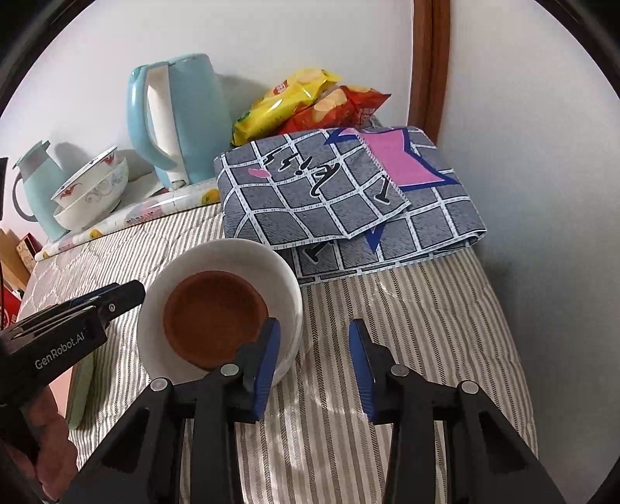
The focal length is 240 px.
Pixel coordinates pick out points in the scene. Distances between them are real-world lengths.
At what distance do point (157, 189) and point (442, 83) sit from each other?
57.0 centimetres

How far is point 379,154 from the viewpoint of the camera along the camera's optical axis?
0.238 meters

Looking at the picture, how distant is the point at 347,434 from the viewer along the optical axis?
0.139 m

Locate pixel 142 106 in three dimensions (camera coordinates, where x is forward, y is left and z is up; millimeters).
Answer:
(171, 195, 178)

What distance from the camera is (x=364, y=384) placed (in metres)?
0.083

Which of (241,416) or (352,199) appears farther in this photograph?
(352,199)

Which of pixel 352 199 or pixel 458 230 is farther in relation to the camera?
pixel 352 199

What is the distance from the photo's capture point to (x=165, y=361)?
5.15 inches

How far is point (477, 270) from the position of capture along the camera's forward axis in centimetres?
21.5

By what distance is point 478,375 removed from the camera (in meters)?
0.152

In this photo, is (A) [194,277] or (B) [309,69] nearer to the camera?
(A) [194,277]

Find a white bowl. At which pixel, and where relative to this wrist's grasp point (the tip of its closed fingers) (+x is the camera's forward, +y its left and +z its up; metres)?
[283, 279], offset (0.029, 0.022, 0.026)

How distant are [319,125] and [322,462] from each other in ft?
1.090

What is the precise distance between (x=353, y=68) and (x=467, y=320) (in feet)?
1.491

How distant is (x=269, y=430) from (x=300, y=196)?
212 mm

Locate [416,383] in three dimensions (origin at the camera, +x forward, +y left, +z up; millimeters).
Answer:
(69, -35, -40)

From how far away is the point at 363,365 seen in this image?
0.089 m

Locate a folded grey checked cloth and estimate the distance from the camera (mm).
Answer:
[341, 198], 236 mm

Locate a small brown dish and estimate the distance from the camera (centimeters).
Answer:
(215, 310), 15.7 centimeters

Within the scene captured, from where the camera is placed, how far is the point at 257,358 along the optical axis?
0.085 meters

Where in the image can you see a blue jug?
(37, 190)
